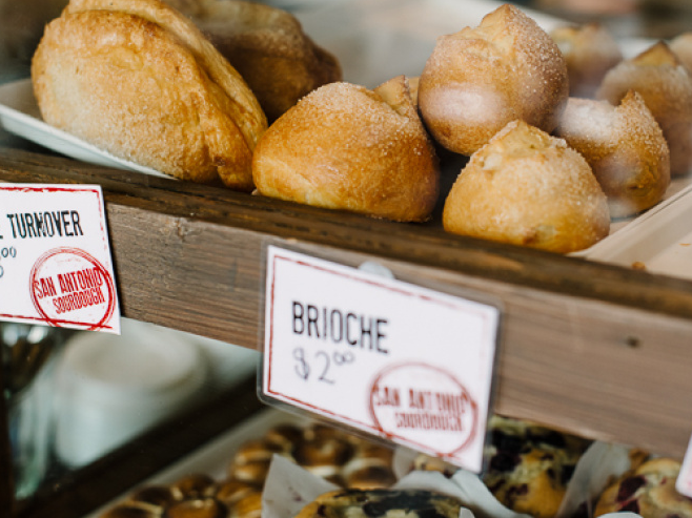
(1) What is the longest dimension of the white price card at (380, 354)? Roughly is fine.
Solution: Approx. 92 millimeters
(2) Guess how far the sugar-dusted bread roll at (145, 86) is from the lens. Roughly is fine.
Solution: Approx. 465 millimeters
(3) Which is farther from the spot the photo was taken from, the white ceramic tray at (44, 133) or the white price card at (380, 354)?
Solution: The white ceramic tray
